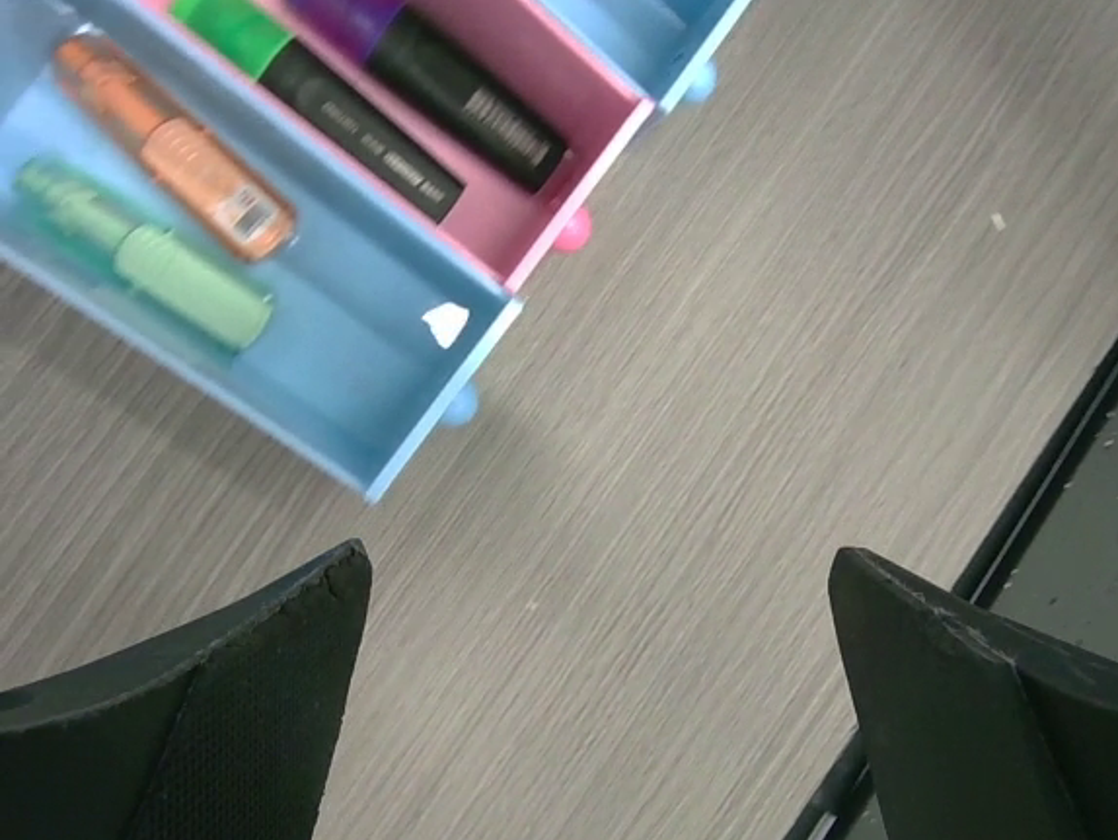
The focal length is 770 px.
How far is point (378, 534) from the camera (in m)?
0.30
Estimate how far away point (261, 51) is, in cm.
25.1
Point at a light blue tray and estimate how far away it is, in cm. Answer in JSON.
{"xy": [371, 363], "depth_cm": 28.7}
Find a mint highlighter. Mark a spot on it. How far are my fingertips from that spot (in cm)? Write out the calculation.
Where the fingertips would meet: pixel (607, 558), depth ≈ 14.9 cm
Mint highlighter: pixel (147, 256), depth ≈ 25.1 cm
Forward = object depth - fingertip depth = 25.1 - 14.9 = 10.2 cm
Right of the fingertips ≈ -15.5 cm
Down from the fingertips ≈ -8.7 cm
Straight-line distance = sqrt(forward^2 + right^2 + down^2) = sqrt(10.2^2 + (-15.5)^2 + (-8.7)^2) = 20.5 cm
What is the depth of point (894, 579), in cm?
12.2
